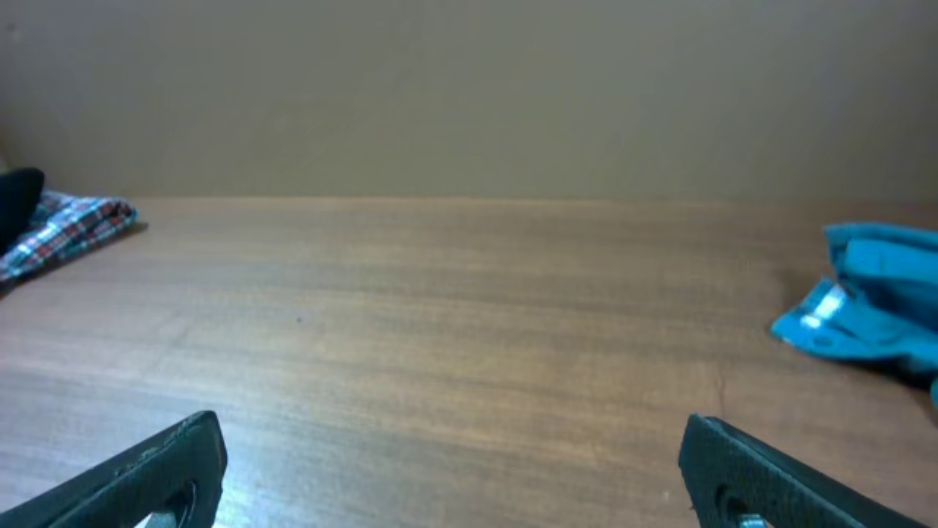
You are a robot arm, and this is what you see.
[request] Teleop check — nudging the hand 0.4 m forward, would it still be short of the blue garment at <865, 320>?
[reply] No
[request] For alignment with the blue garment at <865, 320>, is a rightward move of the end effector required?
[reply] Yes
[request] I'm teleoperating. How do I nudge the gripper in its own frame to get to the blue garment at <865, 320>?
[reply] Right: 0.281 m; down: 0.103 m; forward: 0.215 m
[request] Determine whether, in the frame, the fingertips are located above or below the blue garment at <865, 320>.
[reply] Below
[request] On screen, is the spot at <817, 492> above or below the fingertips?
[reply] Below
